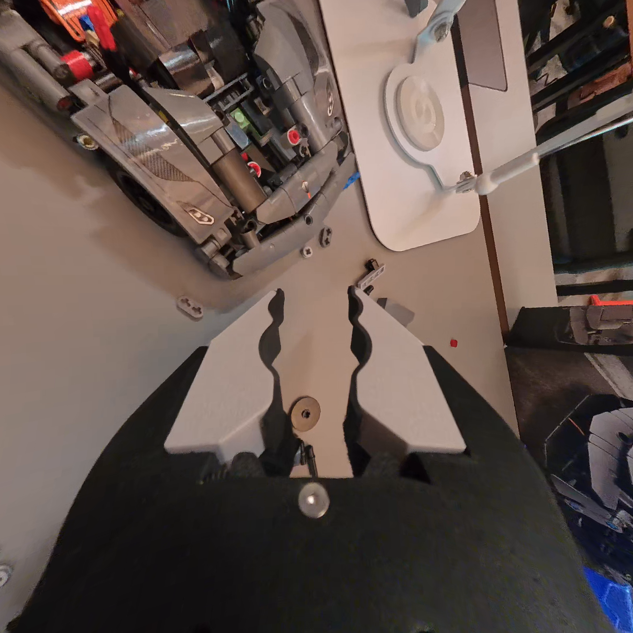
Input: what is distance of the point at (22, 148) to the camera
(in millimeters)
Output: The depth of the point at (22, 148) is 120 millimeters.
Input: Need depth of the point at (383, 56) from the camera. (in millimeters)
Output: The distance between the lens and the point at (383, 56) is 228 millimeters.
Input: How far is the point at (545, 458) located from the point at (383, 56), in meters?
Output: The direct distance between the point at (545, 458) and the point at (383, 56) works out to 0.47 meters.
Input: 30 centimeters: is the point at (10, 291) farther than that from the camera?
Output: No
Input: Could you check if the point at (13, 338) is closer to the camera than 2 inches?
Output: No
